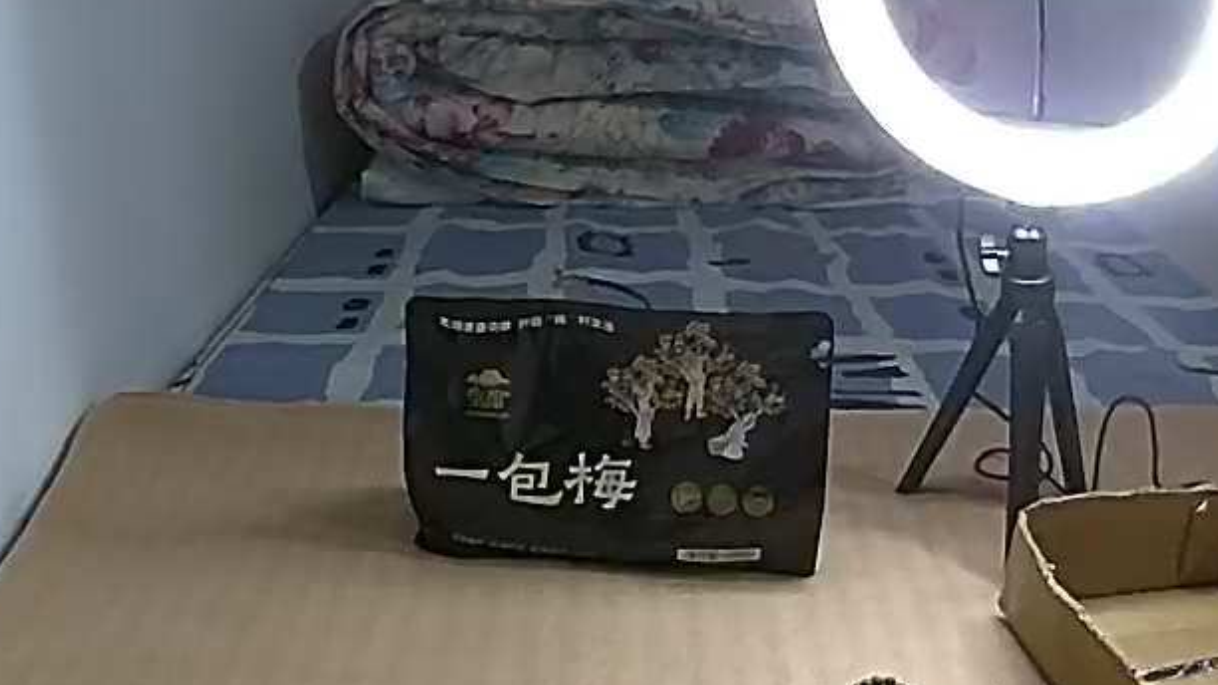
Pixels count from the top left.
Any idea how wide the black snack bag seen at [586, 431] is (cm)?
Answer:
I'd put it at 14.2 cm.
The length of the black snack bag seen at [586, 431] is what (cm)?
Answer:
Somewhere around 23.6 cm.
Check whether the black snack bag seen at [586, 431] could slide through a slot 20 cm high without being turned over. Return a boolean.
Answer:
True
